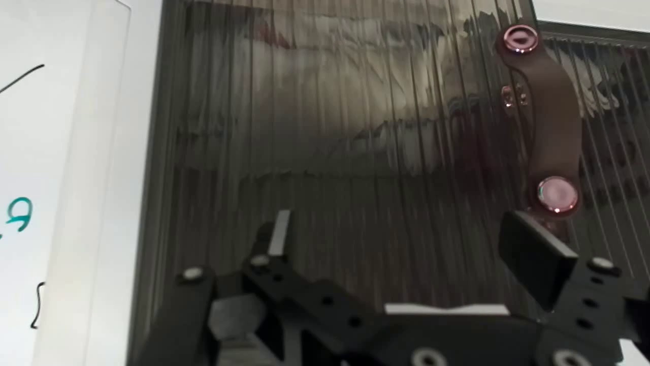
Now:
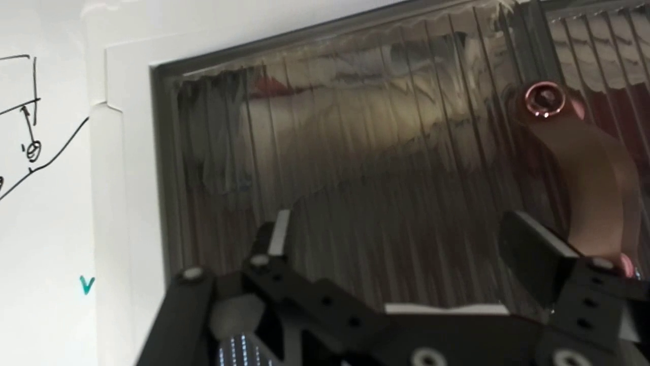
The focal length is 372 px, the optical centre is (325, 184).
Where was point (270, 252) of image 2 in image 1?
on the gripper
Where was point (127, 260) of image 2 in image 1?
[110, 141]
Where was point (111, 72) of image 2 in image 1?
out of view
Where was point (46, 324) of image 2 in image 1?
out of view
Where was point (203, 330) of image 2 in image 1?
on the gripper
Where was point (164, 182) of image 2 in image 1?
[162, 83]
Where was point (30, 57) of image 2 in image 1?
out of view
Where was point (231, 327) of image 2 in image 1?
on the gripper
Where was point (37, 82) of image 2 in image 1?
out of view
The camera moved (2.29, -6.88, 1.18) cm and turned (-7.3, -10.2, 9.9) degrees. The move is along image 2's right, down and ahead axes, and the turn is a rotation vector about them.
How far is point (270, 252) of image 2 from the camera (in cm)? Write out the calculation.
Match in image 1: it moves with the camera, so can't triangulate
Depth ≈ 12.5 cm
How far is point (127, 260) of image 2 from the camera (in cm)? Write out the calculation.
Match in image 1: (110, 141)
Lens distortion: small
Corrected for the turn = (110, 141) rotated by (7.3, 10.2, -9.9) degrees = (180, 128)
Shift in y = 128 − 260 = -132 px
Pixels from centre = 128 − 184 = -56 px
Depth = (focal length × move down − pixels from centre × move ahead) / shift = (372 × (-6.88) − (-56) × 1.18) / (-132) = (-2559.36 − (-66.08)) / (-132) = -2493.28 / (-132) = 18.9 cm
